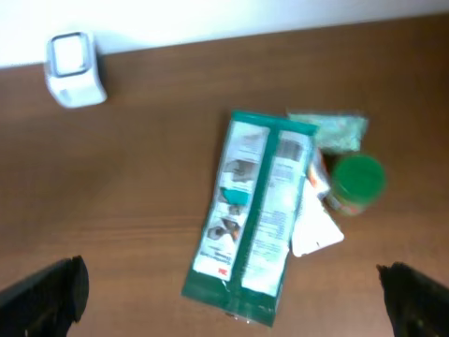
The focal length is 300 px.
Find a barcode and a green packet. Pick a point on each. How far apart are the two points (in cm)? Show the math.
Barcode: pixel (290, 149), depth ≈ 46.0 cm
Green packet: pixel (234, 281), depth ≈ 43.8 cm
Offset across the image ≈ 21.0 cm
Depth offset = 46.0 − 43.8 = 2.2 cm
Straight-line distance = √(offset across the image² + depth offset²) = √(21.0² + 2.2²) = 21.1 cm
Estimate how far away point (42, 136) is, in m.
0.593
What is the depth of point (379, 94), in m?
0.567
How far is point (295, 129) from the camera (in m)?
0.470
